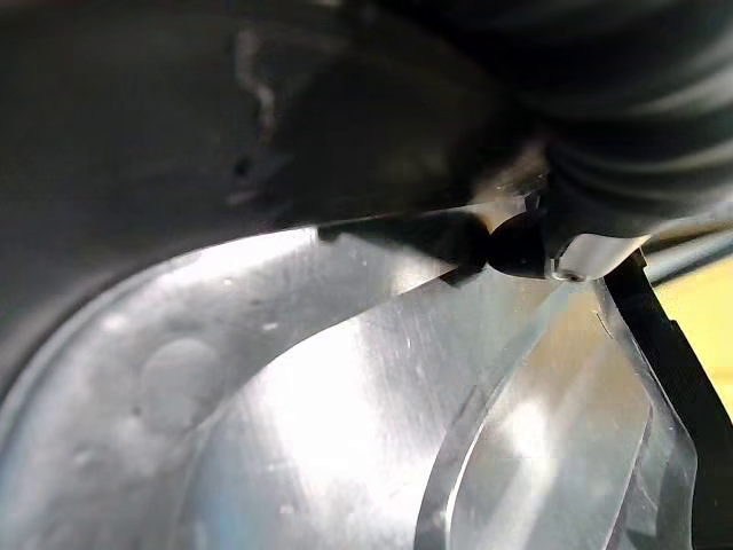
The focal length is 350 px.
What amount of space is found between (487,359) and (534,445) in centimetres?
3.8

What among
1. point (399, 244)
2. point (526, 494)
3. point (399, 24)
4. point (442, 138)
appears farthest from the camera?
point (526, 494)

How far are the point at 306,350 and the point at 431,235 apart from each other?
43 mm

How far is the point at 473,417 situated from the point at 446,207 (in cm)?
6.2

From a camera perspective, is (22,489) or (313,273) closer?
(22,489)

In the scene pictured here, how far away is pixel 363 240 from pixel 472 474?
7.4cm

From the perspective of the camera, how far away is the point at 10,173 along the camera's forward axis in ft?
0.13

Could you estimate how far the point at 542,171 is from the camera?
0.08 metres

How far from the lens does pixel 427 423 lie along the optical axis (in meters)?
0.09

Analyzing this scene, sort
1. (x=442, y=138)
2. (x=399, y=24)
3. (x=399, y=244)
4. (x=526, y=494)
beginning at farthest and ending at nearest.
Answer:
(x=526, y=494) > (x=399, y=244) > (x=442, y=138) > (x=399, y=24)

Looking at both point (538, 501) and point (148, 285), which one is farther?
point (538, 501)

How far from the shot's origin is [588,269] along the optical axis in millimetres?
80

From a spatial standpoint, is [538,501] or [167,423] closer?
[167,423]

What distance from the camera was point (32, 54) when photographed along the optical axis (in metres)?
0.03

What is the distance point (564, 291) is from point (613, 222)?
3.56 inches

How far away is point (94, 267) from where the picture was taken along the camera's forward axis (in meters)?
0.05

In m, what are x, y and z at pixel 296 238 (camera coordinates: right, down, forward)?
(-0.017, -0.010, 0.072)

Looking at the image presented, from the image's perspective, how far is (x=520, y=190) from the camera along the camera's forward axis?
88 mm

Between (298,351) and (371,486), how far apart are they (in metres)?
0.04

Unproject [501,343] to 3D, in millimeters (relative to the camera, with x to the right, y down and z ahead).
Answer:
(42, 19, 116)

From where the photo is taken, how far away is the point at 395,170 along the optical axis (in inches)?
2.67

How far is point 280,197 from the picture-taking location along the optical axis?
64 millimetres

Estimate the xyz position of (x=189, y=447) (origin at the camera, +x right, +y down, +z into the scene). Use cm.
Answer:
(-3.3, 2.8, 6.1)
